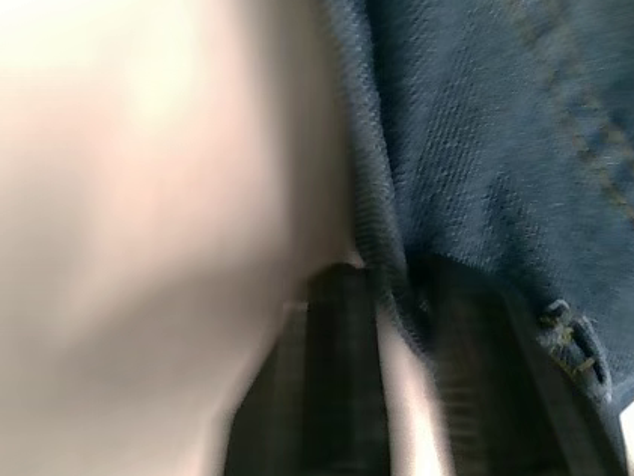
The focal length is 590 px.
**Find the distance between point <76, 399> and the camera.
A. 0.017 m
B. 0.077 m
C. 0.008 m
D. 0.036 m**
B.

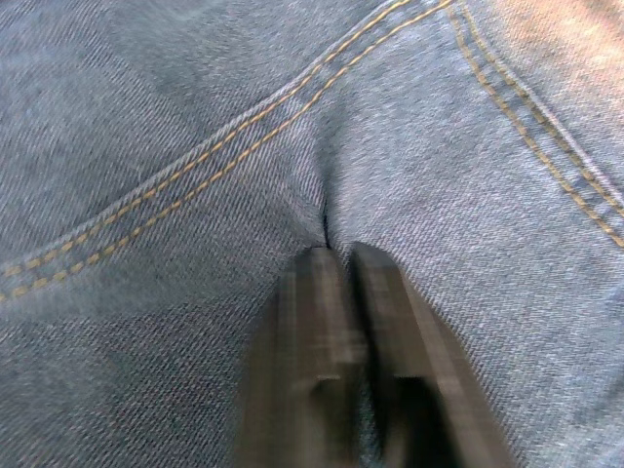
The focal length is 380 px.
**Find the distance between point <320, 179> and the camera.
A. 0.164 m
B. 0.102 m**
B.

